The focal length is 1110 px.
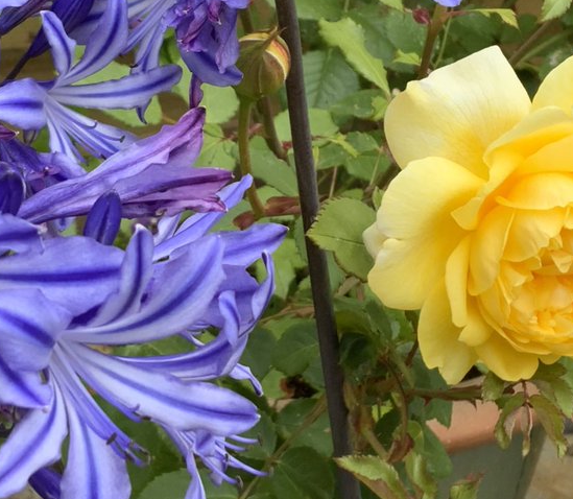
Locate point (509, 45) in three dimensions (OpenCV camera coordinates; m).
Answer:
(0.24, -0.22, 1.16)

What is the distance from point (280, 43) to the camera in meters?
0.45

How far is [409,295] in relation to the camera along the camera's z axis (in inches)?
18.3

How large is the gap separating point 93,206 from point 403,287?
6.7 inches

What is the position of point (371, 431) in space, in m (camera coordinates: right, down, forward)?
(0.04, 0.09, 0.57)

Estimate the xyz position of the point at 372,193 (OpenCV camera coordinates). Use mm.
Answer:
(50, -33, 654)

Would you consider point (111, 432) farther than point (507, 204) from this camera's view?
No

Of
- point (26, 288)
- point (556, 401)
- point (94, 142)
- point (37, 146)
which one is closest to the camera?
point (26, 288)

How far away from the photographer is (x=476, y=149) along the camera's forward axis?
1.51 feet

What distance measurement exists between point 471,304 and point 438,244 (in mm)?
28

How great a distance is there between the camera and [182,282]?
31 cm

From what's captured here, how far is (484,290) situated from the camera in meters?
0.45

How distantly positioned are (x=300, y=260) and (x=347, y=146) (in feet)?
0.25

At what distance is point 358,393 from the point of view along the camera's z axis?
568mm

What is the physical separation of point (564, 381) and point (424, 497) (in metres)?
0.09

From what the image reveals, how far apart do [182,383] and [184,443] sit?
4 cm

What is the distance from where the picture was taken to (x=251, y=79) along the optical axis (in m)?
0.46

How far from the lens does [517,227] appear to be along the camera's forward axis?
17.4 inches

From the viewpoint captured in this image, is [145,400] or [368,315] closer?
[145,400]

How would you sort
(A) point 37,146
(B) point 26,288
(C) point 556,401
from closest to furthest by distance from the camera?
(B) point 26,288 → (C) point 556,401 → (A) point 37,146

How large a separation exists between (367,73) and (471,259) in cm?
22

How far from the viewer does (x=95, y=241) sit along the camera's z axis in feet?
1.00

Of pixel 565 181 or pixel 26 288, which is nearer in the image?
pixel 26 288
